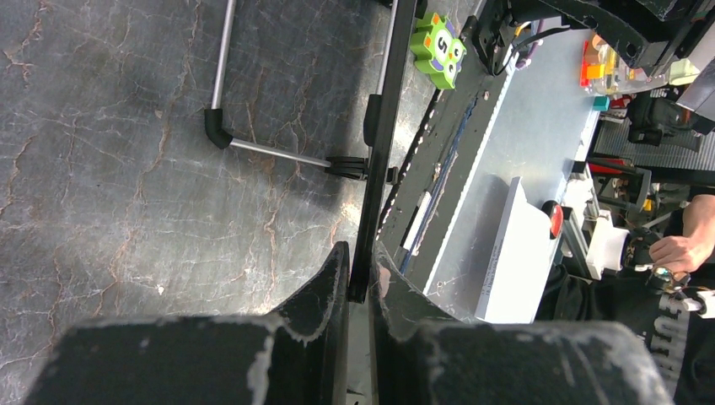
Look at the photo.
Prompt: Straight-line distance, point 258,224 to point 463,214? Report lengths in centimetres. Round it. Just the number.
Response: 30

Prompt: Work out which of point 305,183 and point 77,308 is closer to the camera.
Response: point 77,308

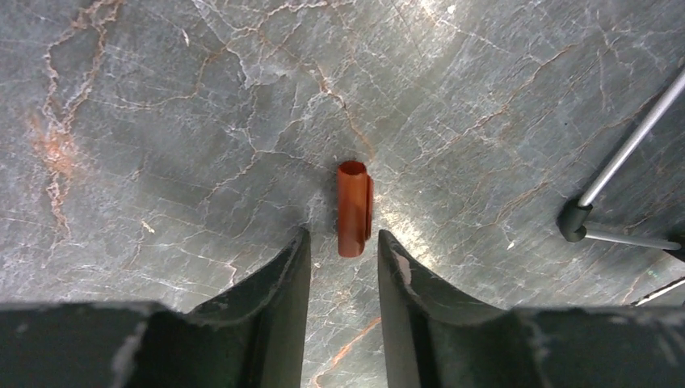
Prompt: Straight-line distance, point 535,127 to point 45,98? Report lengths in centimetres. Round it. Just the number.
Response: 17

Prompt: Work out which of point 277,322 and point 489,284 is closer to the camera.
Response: point 277,322

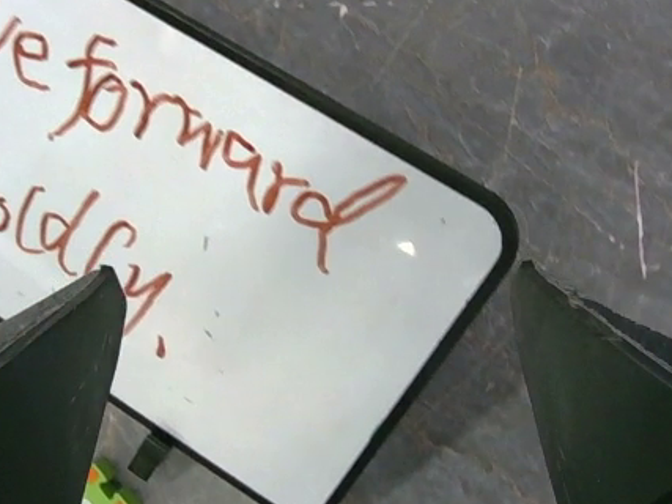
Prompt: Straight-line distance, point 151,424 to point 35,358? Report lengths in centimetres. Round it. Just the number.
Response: 27

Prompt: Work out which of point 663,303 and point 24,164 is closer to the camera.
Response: point 24,164

